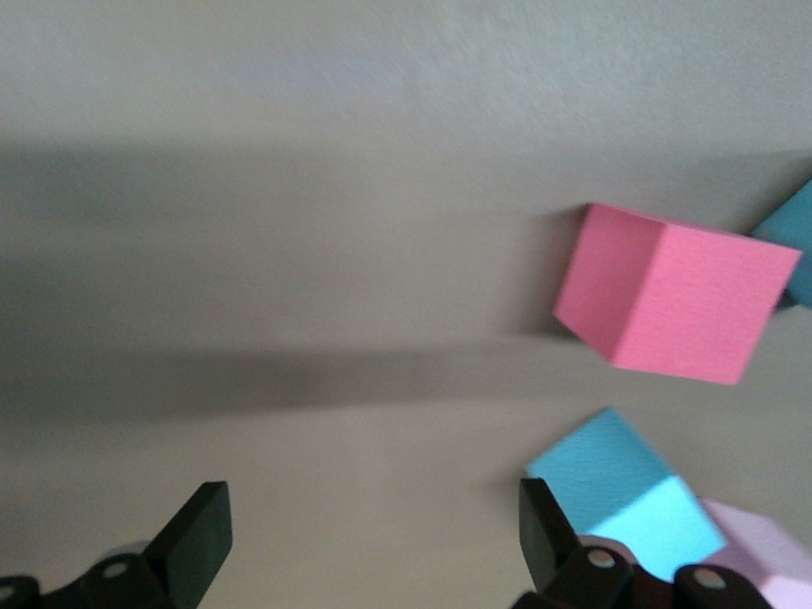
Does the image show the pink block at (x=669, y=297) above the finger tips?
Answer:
Yes
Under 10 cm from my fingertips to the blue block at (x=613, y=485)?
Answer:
No
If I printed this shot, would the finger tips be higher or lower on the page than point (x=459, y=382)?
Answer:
Lower
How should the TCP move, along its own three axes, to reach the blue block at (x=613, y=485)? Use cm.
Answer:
11.2 cm to the right; 3.6 cm down; 7.1 cm forward
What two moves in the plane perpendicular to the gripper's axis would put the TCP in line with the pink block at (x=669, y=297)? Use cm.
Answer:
11.1 cm to the right; 6.0 cm up
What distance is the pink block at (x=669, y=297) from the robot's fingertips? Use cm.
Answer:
13.0 cm
